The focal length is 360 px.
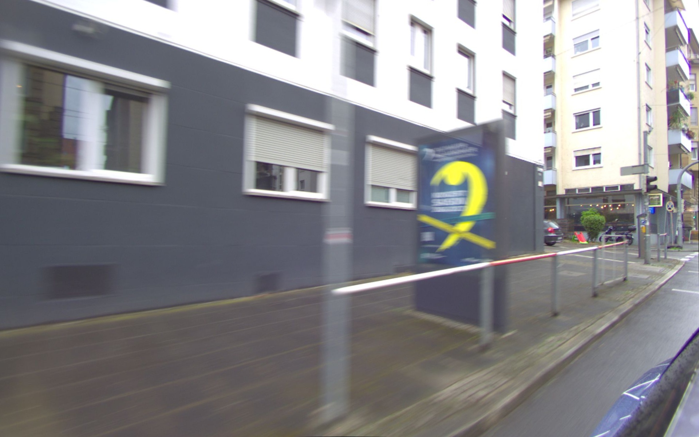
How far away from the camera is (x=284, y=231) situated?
6.80 m

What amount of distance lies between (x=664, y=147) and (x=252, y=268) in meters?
31.8

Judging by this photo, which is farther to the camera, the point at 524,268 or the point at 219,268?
the point at 524,268

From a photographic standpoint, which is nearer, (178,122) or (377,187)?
(178,122)

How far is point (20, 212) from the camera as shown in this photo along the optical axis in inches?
176

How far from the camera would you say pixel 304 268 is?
702 cm

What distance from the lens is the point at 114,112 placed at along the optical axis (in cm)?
824

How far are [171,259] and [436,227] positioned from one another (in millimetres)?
4014

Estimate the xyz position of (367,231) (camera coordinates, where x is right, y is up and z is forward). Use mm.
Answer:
(505, -373, 8095)

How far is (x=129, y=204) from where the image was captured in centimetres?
524

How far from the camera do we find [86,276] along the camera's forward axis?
16.4 feet

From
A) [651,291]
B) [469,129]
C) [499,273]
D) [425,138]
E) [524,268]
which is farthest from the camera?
[524,268]

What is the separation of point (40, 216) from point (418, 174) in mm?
5119

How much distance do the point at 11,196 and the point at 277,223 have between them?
3.64 meters

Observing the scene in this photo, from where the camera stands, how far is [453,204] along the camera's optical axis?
4.99 metres

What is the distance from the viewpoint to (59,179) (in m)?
4.74

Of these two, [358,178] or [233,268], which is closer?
[233,268]

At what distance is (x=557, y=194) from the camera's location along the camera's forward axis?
27008mm

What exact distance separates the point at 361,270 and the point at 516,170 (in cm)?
768

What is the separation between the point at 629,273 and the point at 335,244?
24.5ft

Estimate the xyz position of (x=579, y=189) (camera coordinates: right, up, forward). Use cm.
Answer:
(1719, 176, 2653)

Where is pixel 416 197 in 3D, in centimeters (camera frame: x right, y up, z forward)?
(108, 24, 547)

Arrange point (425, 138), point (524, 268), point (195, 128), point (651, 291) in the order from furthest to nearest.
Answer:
point (524, 268), point (651, 291), point (195, 128), point (425, 138)
